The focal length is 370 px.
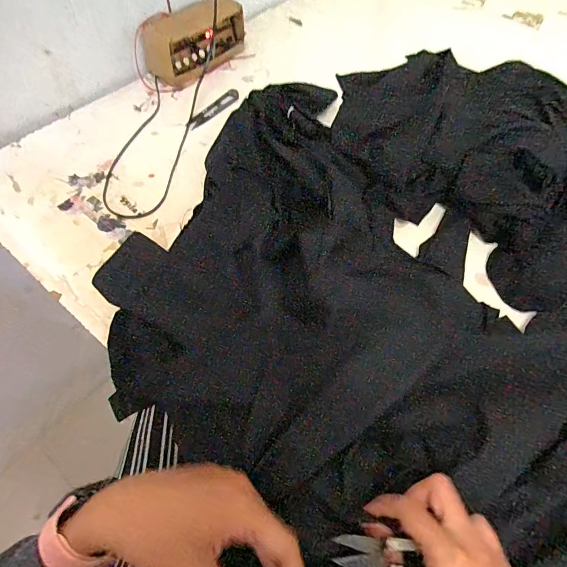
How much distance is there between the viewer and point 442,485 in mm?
276

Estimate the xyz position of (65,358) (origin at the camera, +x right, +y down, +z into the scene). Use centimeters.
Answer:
(-61.5, 21.1, 105.1)

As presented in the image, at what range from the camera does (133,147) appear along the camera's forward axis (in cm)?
57.2

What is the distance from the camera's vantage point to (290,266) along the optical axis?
1.414 feet

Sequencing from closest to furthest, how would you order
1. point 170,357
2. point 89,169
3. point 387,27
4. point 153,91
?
point 170,357 < point 89,169 < point 153,91 < point 387,27

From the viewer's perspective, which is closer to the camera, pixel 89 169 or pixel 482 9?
pixel 89 169

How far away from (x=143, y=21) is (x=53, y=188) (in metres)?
0.329

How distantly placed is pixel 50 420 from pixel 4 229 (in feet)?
2.749

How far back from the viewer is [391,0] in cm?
85.6

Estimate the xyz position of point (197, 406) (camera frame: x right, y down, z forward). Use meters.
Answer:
(-0.084, 0.120, 0.365)

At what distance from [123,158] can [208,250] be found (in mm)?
258

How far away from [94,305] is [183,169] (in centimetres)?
23.7

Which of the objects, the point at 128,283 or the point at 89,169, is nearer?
the point at 128,283

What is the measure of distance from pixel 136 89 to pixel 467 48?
651 millimetres

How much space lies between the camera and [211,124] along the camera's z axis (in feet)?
2.003

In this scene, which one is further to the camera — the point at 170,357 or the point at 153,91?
the point at 153,91

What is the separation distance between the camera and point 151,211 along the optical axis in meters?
0.514

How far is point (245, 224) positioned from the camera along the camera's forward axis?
17.30 inches

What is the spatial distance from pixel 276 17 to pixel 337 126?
16.48 inches

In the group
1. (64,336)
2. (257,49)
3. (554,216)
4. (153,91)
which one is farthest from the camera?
(64,336)

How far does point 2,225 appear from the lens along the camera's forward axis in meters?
0.483

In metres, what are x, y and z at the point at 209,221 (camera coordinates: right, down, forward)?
(-0.087, -0.073, 0.441)

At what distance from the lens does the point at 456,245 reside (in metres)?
0.480
